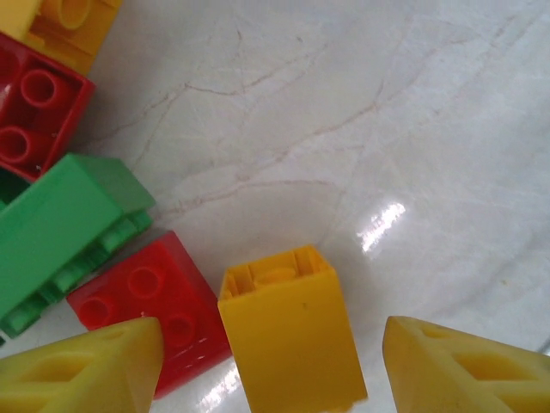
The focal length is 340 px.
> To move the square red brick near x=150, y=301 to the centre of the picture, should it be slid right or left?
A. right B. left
A.
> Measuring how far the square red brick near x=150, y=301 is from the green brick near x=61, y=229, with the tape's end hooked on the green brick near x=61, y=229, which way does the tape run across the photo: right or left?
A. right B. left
A.
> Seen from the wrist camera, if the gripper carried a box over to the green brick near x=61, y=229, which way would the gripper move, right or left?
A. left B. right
A.
